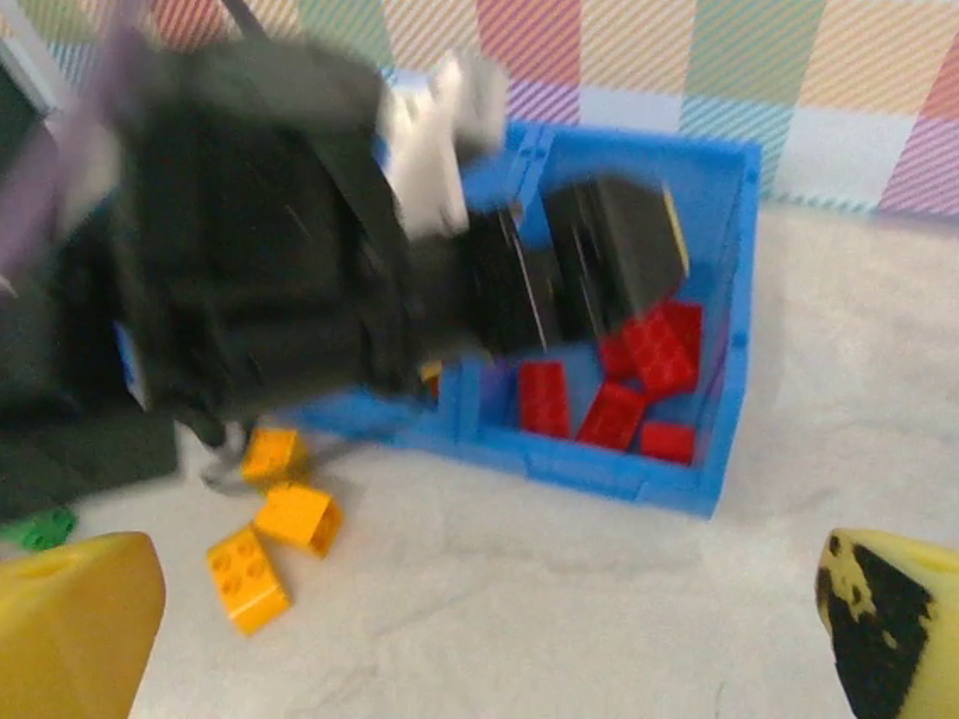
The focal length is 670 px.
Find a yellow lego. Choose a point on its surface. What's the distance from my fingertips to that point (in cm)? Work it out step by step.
Where the fingertips would meet: pixel (488, 566), depth ≈ 9.3 cm
Yellow lego: pixel (251, 587), depth ≈ 39.4 cm
Ahead = object depth − fingertip depth = 39.4 − 9.3 = 30.1 cm
Right of the fingertips ≈ -13.6 cm
Down from the fingertips ≈ 12.7 cm
Total distance = √(ahead² + right² + down²) = √(30.1² + (-13.6)² + 12.7²) = 35.4 cm
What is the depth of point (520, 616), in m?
0.386
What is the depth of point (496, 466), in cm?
40.7
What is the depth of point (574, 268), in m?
0.251
